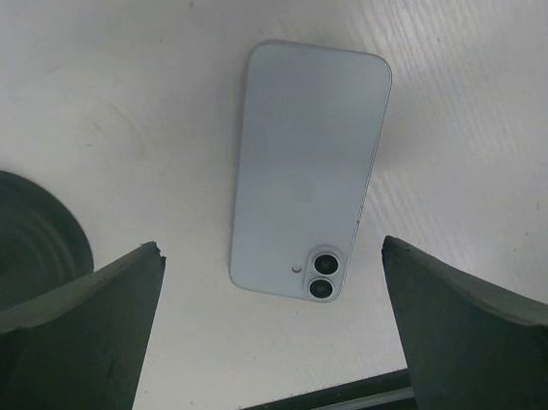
Find out if the point at x=528, y=179 is farther than 50 centimetres from the camera
A) No
B) Yes
Answer: A
Is the point at x=372, y=52 at less than 30 centimetres from the camera?
A) No
B) Yes
Answer: B
Please report the distance between the lens and the point at x=279, y=71.
A) 18.4 centimetres
B) 40.8 centimetres
C) 12.4 centimetres
D) 27.4 centimetres
Answer: A
Out of the point at x=119, y=290 and the point at x=382, y=337, which is closer in?
A) the point at x=382, y=337
B) the point at x=119, y=290
Answer: B
What's the depth of the point at x=372, y=211 in this frame?
A) 30.4 centimetres
B) 14.4 centimetres
C) 20.9 centimetres
Answer: C
